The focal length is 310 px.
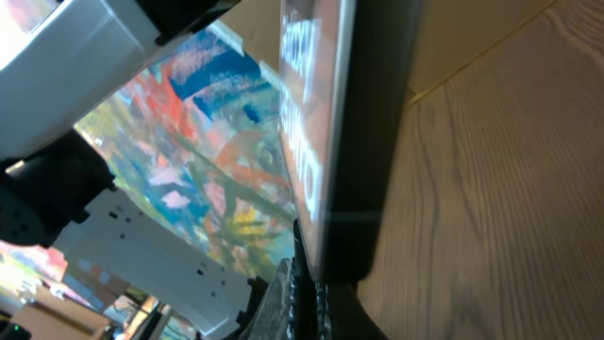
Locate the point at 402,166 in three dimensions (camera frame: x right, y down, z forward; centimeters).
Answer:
(20.2, -0.3, 59.7)

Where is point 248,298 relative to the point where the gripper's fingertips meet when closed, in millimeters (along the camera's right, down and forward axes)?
(-59, 117, 261)

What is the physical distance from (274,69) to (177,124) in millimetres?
428

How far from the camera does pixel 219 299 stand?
33.8 cm

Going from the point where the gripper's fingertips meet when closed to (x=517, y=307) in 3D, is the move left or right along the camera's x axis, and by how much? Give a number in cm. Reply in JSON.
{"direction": "right", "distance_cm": 20.3}

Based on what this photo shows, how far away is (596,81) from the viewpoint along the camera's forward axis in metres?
0.363

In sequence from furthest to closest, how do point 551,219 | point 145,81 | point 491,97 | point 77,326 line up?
1. point 77,326
2. point 145,81
3. point 491,97
4. point 551,219

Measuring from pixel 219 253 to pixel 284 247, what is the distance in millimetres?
402

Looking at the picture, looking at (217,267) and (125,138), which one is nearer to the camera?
(217,267)

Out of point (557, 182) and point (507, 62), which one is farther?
point (507, 62)

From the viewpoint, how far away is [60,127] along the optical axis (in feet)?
0.808

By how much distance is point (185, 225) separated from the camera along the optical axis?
1.455 meters

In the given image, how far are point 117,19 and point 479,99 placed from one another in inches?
21.61

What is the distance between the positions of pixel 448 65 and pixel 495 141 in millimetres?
288

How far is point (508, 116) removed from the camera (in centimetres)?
44.7

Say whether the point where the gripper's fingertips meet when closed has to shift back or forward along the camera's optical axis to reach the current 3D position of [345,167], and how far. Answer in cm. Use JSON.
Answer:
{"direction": "back", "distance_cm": 5.3}

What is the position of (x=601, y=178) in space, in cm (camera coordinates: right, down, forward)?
(29.2, 1.0, 29.3)

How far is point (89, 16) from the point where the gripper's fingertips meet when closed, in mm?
195

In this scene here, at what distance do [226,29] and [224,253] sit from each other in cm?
111.1

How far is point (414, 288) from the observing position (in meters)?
0.389

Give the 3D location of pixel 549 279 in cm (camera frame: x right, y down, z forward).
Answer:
(22.7, 10.0, 27.4)

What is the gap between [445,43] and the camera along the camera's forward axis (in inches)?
24.75

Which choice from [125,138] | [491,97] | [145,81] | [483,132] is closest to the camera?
[483,132]

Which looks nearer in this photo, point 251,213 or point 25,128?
point 25,128

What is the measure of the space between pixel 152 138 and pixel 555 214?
44.46 inches

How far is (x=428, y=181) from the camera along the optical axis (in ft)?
1.647

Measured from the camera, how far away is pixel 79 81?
211mm
